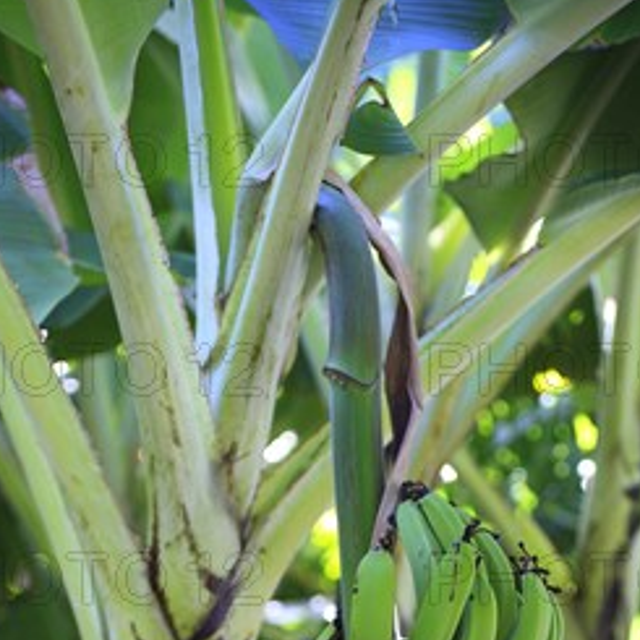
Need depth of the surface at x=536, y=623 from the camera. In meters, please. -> 2.453 meters.
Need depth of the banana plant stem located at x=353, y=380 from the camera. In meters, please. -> 2.420 meters.
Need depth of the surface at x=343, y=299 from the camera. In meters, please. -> 2.470 meters.
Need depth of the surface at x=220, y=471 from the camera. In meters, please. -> 2.944 meters.
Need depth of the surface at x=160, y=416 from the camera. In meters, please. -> 2.887 meters.
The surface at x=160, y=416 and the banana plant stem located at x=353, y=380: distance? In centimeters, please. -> Roughly 52.2 centimeters in a straight line.
